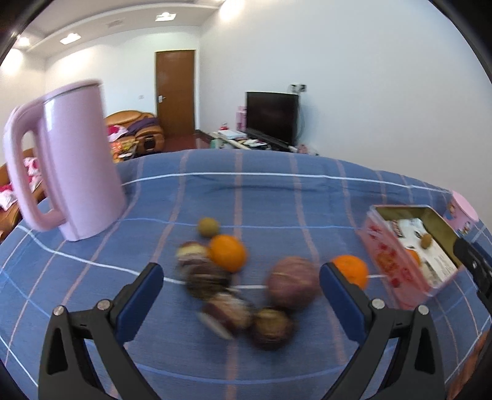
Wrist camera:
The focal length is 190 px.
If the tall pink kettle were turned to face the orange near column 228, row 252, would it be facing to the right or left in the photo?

Right.

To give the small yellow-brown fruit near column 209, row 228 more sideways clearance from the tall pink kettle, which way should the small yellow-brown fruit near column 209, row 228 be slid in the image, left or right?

Right.

